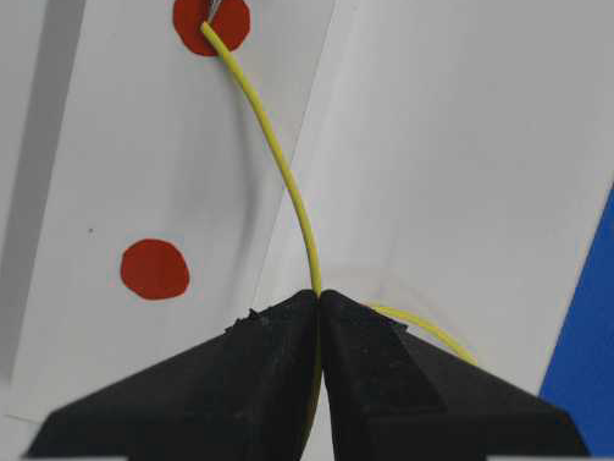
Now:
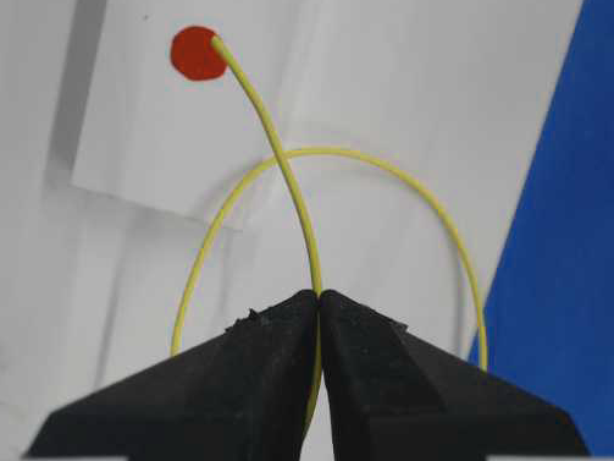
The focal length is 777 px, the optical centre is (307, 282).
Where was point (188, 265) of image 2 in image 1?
out of view
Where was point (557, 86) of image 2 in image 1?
[589, 263]
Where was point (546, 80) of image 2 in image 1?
[577, 264]
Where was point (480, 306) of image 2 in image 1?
out of view
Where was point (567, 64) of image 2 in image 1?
[600, 238]
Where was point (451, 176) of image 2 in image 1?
hidden
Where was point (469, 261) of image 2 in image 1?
out of view
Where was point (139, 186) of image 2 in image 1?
hidden
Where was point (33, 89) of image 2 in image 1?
out of view
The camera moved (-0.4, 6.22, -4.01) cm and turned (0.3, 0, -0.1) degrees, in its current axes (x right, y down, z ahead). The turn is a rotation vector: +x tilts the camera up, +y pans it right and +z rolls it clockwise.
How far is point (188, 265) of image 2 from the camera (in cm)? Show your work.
Same point in image 1: out of view, so can't triangulate
Estimated depth ≈ 26.0 cm
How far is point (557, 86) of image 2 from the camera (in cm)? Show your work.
Same point in image 1: (589, 263)
Lens distortion: small
Without the rotation = (589, 263) rotated by (-0.3, 0, 0.1) degrees = (589, 268)
Disparity in y = 268 − 86 = 182 px
Pixels from centre = 268 − 282 = -14 px
Depth = (focal length × move down − pixels from centre × move ahead) ÷ disparity = (777 × 6.22 − (-14) × (-4.01)) ÷ 182 = (4832.94 − 56.14) ÷ 182 = 4776.8 ÷ 182 = 26.2 cm
